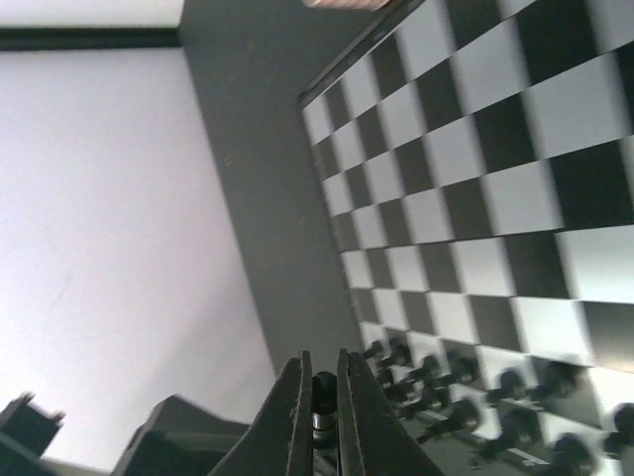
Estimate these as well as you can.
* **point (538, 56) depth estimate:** 16.0cm
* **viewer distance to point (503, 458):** 23.6cm
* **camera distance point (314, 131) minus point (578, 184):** 17.1cm
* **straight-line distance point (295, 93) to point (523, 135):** 24.6cm
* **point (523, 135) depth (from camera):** 17.3cm
